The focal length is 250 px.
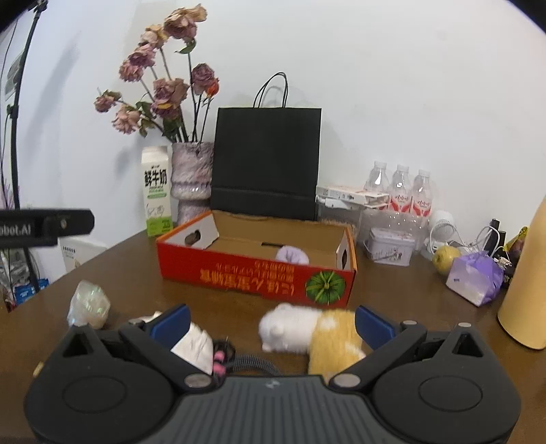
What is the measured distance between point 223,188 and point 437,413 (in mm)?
595

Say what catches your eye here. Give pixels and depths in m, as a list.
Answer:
- red cardboard box [252,273]: 0.374 m
- white-and-yellow plush toy [306,333]: 0.257 m

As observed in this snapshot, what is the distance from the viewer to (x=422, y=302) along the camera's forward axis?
38.9 centimetres

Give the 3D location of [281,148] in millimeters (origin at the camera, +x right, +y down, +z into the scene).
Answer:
(15, -214, 526)

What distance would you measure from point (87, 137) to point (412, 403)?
113.9cm

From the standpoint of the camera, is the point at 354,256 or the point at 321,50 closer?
the point at 354,256

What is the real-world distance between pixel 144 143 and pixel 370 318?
0.84m

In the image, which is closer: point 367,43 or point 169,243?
point 169,243

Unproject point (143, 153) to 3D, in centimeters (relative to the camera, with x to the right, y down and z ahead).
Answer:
(-33.0, -23.3, 55.1)

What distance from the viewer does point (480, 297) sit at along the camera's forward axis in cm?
35.9

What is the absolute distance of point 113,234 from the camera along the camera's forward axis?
0.86 metres

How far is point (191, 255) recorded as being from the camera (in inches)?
15.21

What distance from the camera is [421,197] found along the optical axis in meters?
0.55

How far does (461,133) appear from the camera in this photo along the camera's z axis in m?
0.50

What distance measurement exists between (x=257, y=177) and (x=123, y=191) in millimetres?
552

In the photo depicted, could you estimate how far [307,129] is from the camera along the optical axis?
494 millimetres

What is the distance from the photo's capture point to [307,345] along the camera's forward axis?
0.26m

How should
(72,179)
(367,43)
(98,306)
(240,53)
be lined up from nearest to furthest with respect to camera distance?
(98,306)
(367,43)
(240,53)
(72,179)
